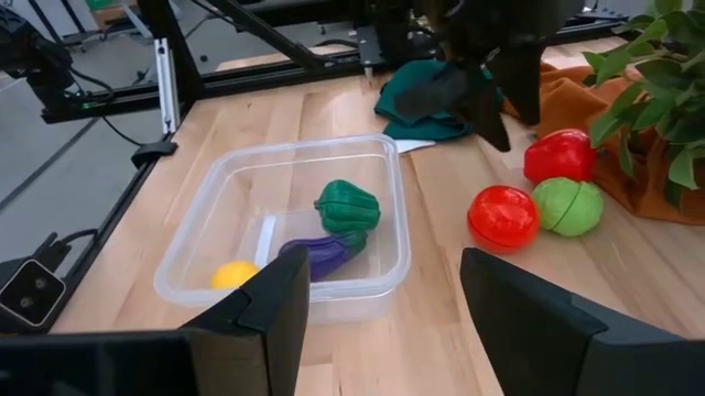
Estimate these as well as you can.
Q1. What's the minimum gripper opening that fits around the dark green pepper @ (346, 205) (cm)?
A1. I'd put it at 5.5 centimeters.

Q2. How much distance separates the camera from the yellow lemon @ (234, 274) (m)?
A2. That's 0.260 meters.

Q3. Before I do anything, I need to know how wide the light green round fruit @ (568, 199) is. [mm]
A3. Something like 47 millimeters.

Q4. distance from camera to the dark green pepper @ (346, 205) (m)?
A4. About 0.298 meters from the camera.

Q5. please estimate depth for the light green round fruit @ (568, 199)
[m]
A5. 0.277 meters.

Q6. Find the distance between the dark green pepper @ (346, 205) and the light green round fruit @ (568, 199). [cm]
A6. It comes to 17.5 centimeters.

